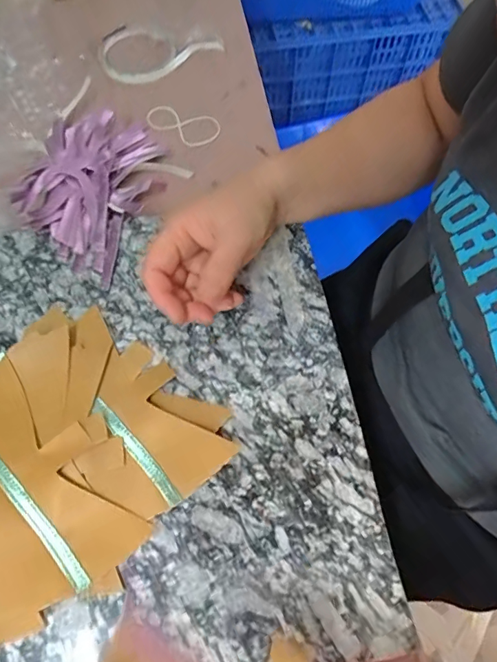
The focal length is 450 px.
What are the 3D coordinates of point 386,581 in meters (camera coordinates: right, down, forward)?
(0.087, 0.158, 0.286)

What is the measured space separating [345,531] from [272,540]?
4.8 centimetres

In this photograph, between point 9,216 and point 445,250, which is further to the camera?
point 9,216

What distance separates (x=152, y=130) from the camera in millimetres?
469

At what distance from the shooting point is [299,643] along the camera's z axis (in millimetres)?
272

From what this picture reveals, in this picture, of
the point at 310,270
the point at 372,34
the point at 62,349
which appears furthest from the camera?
the point at 372,34

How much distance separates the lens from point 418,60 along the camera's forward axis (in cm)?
111.7

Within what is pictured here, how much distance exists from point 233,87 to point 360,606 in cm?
48.8

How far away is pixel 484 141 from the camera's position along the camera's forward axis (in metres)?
0.278

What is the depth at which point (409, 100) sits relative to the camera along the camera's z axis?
0.395 m

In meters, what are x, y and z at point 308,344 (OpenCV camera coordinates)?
(0.047, 0.011, 0.356)

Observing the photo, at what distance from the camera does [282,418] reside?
331 mm

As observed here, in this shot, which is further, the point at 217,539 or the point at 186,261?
the point at 186,261

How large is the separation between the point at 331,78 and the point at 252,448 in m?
1.082

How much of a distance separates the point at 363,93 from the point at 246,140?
866 mm

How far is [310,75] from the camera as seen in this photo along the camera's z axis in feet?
3.621

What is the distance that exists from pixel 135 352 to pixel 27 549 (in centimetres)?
14.7

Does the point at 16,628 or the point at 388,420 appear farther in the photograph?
the point at 388,420

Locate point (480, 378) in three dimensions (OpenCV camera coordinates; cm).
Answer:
(14.7, 3.0, 28.8)

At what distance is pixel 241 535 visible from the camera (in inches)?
11.72

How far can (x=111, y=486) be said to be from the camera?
0.309 metres

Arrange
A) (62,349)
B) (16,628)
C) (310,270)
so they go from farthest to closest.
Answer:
(310,270), (62,349), (16,628)

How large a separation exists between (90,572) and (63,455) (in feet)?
0.248
